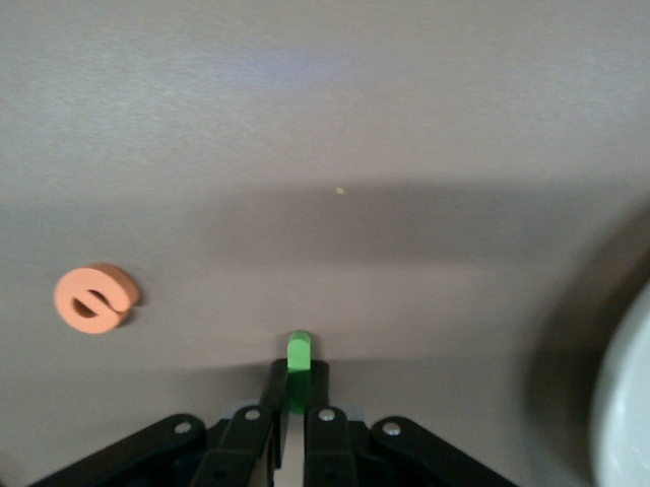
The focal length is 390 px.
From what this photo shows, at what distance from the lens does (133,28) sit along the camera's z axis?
5.18 inches

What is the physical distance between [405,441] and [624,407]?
0.09 meters

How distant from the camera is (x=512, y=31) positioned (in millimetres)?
134

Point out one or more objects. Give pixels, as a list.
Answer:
- beige plate (632, 407)

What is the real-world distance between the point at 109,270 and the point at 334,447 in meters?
0.10

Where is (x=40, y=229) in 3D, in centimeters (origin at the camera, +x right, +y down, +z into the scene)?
(-10.7, -0.6, 14.5)

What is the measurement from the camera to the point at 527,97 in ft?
0.45

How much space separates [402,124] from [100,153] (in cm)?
10.9

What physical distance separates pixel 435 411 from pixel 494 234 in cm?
7.8

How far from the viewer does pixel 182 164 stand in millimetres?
141

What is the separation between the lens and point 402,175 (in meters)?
0.14

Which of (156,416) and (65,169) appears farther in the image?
(156,416)

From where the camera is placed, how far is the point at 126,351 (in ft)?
0.51

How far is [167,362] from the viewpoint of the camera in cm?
15.8

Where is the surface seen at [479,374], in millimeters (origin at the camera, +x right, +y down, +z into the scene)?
(63, 53, 161)

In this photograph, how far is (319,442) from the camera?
105 millimetres
